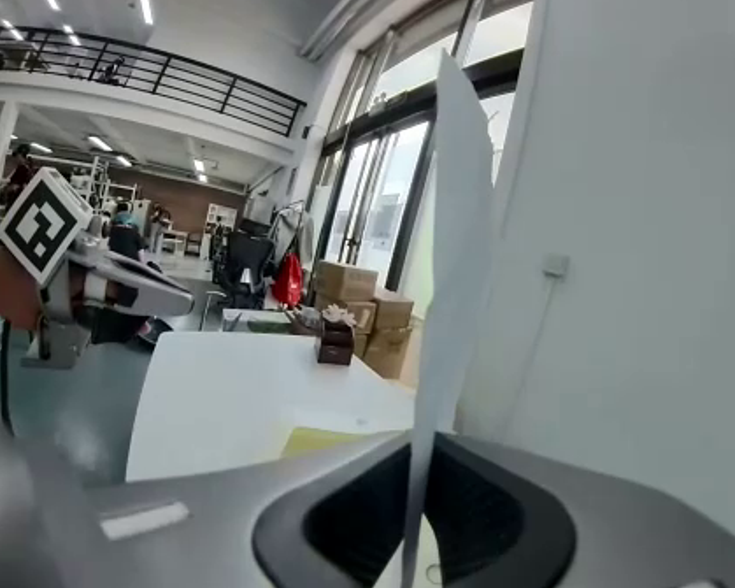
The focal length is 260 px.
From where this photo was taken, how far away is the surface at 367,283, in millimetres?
1468 millimetres.
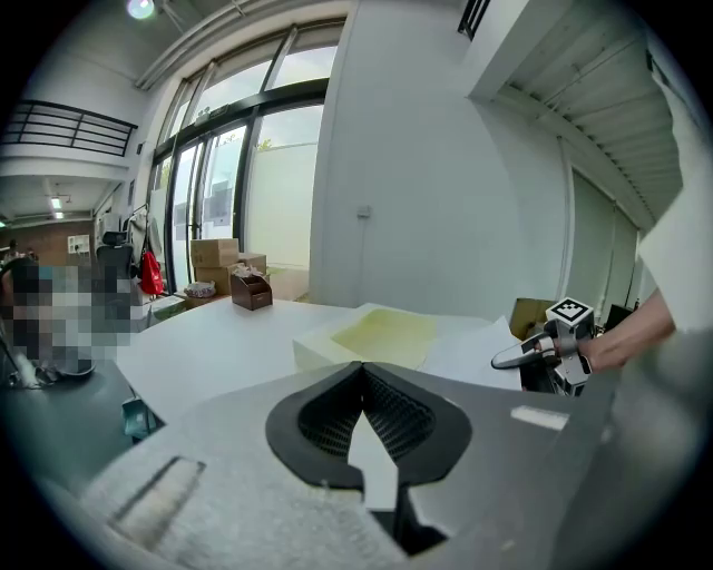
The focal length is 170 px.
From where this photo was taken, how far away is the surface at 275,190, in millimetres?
1471 millimetres.
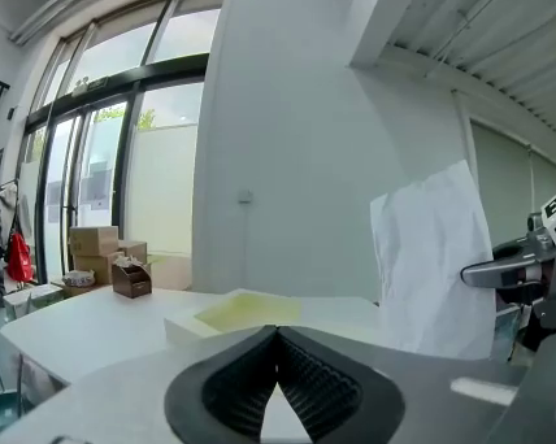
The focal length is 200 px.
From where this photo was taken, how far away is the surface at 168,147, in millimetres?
1697 millimetres.
